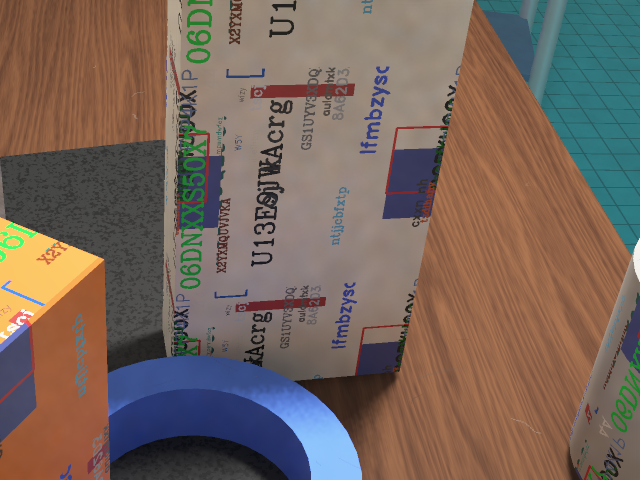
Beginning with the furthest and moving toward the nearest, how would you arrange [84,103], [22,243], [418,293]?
[84,103] → [418,293] → [22,243]

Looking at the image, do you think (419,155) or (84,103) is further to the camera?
(84,103)

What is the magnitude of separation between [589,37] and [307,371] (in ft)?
6.125

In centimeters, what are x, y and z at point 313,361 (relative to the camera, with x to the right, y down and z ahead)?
(-0.3, 4.7, 41.2)

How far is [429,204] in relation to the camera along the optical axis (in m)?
0.377

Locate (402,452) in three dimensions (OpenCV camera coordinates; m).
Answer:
(0.031, 0.079, 0.396)

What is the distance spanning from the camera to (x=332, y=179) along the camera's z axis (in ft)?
1.184

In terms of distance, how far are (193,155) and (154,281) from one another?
0.415 ft

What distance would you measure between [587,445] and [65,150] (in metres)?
0.294

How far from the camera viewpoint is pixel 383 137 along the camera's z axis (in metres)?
0.355

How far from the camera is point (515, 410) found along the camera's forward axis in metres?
0.419

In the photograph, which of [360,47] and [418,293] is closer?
[360,47]

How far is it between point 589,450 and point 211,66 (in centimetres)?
18.9

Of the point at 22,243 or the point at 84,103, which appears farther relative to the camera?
the point at 84,103

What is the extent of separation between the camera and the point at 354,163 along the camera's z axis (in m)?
0.359

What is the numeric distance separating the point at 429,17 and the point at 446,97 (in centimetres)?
3.1

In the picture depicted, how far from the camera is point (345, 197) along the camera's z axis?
36.7cm

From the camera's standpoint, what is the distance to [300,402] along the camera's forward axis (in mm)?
375

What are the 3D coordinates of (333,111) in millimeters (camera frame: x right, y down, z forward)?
(4, -42, 344)

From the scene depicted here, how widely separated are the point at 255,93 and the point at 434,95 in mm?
60

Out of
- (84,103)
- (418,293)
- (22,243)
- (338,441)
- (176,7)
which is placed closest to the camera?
(22,243)

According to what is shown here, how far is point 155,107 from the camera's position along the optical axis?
57.7 centimetres

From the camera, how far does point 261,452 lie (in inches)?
15.15
